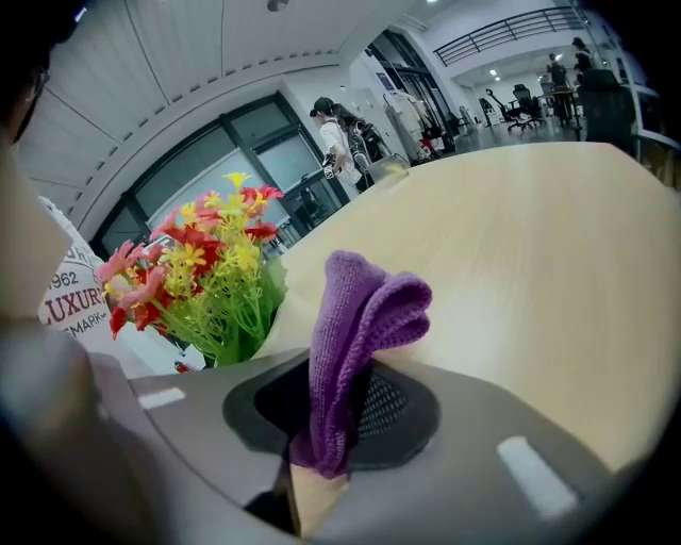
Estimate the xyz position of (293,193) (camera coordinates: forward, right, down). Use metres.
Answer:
(2.285, -0.646, -1.207)

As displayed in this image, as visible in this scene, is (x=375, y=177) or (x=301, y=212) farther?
(x=301, y=212)

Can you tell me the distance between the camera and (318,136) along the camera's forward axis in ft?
6.564

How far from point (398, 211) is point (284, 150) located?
260.0 centimetres

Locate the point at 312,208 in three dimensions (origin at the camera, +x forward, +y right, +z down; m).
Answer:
(2.489, -0.371, -1.032)

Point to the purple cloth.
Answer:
(366, 304)

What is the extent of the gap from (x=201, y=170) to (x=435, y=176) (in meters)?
2.836

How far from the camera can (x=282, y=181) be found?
2.188 metres

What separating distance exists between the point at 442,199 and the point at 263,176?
2.453 metres

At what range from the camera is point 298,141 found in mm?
2128

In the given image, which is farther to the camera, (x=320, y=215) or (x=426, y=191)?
(x=320, y=215)

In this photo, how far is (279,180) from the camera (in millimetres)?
2162

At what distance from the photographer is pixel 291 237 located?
2426 mm

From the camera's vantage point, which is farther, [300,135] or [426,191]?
[300,135]

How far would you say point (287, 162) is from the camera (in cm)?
215.5

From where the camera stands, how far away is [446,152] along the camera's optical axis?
2.495 meters

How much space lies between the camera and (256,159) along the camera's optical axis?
1886 millimetres

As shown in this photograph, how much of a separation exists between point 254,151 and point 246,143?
182 millimetres
